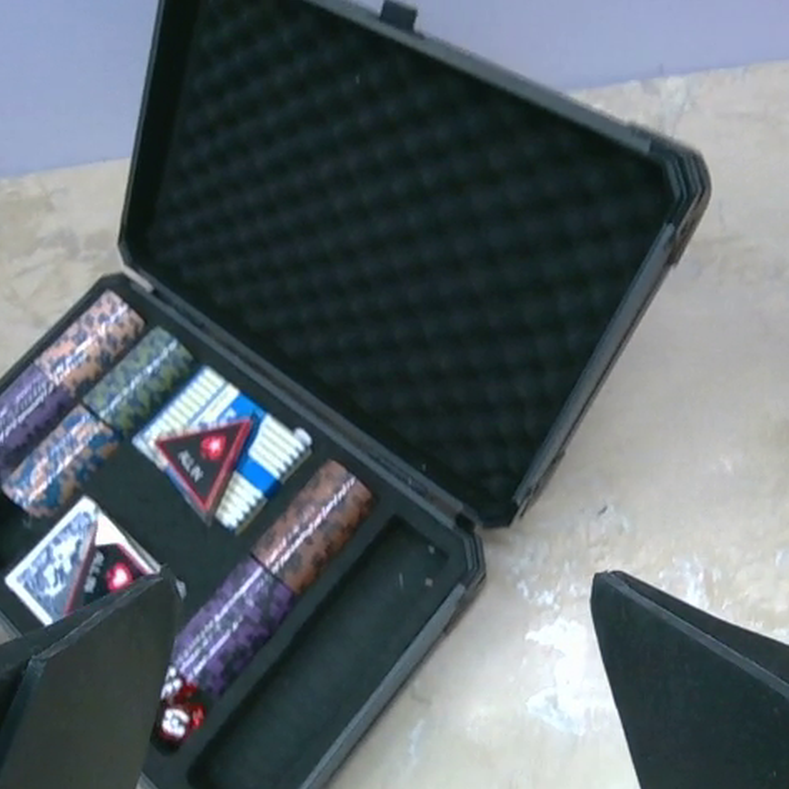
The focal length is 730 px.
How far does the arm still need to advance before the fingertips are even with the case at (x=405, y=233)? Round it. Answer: The case at (x=405, y=233) is 0.27 meters ahead.
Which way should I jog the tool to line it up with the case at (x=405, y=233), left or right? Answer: Right, that's it.
